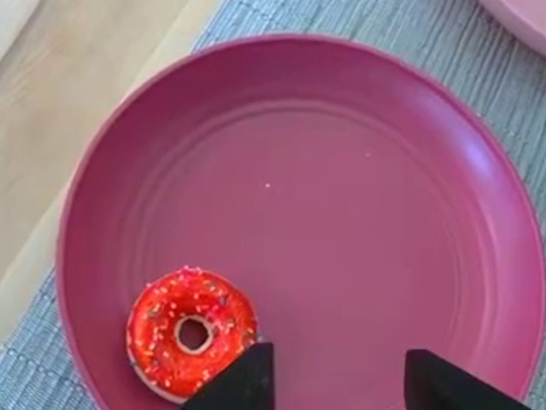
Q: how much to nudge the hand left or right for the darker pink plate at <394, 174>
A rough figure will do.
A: Compared with the fingertips, the darker pink plate at <394, 174> sits off to the side by 4 cm to the right.
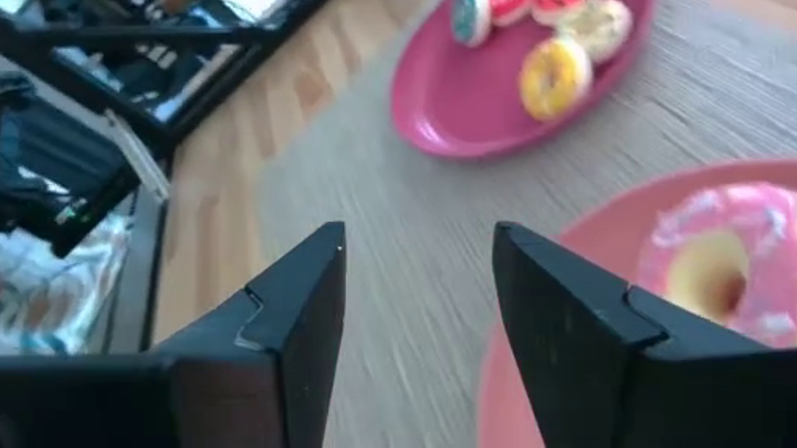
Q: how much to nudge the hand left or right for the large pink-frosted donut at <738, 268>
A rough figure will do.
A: Compared with the fingertips, the large pink-frosted donut at <738, 268> sits off to the side by 11 cm to the right.
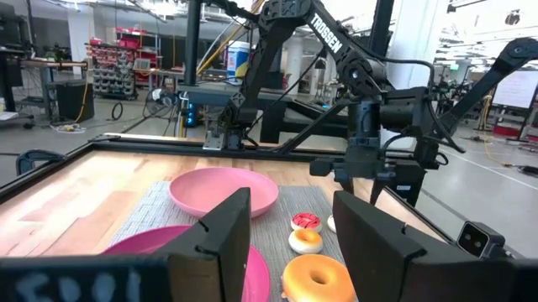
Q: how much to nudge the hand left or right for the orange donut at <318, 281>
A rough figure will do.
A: Compared with the fingertips, the orange donut at <318, 281> sits off to the side by 4 cm to the right.
